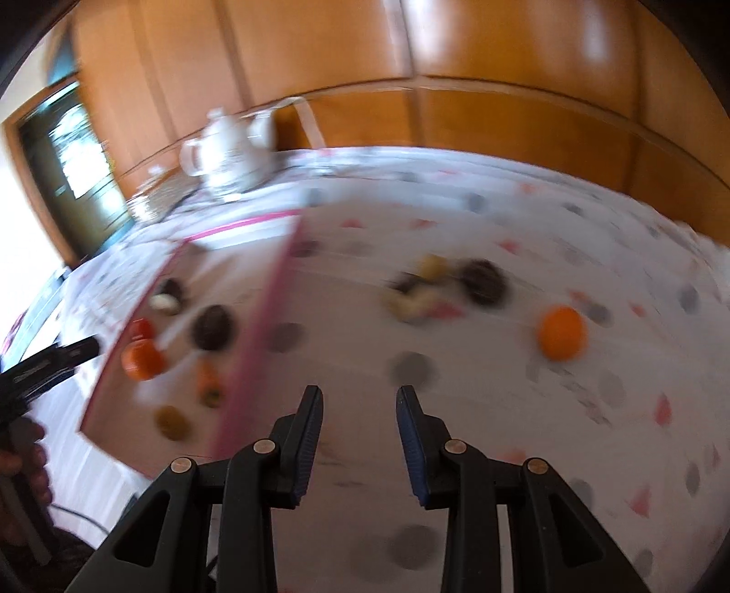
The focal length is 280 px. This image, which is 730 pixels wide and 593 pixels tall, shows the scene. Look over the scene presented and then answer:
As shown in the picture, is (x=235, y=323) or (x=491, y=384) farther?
(x=235, y=323)

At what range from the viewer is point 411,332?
0.206 m

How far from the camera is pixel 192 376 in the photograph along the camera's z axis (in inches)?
8.00

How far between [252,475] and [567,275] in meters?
0.297

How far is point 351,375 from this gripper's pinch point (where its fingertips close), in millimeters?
60

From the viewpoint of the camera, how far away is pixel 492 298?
0.646ft

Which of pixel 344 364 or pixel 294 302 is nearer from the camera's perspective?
pixel 344 364

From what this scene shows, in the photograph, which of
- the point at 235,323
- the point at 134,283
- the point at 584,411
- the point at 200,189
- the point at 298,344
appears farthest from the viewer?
the point at 200,189

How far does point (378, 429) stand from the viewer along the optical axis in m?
0.161

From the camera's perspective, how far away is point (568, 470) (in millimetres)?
116

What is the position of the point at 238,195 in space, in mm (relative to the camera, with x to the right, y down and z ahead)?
(-233, -239, 471)

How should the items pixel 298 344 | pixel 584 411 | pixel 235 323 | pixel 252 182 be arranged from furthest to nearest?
1. pixel 252 182
2. pixel 235 323
3. pixel 298 344
4. pixel 584 411

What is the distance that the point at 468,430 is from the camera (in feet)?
0.495

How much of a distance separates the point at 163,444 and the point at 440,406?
0.208 metres

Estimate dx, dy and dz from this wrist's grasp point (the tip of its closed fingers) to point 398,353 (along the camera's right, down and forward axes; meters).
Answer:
(0.027, -0.012, 0.066)

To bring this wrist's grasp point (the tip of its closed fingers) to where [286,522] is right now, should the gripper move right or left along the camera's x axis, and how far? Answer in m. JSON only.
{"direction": "left", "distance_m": 0.043}

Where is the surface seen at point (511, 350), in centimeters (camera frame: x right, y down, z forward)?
(11.1, 2.3, 18.2)

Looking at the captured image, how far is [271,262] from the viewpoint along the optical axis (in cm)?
28.6

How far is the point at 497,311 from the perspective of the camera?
20.7 cm

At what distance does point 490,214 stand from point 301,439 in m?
0.326

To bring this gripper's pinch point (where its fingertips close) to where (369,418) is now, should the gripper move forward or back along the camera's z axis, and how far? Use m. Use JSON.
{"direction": "forward", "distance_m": 0.037}

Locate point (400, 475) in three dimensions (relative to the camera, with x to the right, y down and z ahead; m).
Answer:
(0.024, 0.088, 0.140)

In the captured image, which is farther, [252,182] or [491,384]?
[252,182]

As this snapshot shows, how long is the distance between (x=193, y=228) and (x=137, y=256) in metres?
0.167

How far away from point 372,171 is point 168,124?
2.411ft

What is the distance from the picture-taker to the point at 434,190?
32.6cm

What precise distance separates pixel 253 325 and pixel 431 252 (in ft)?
0.590
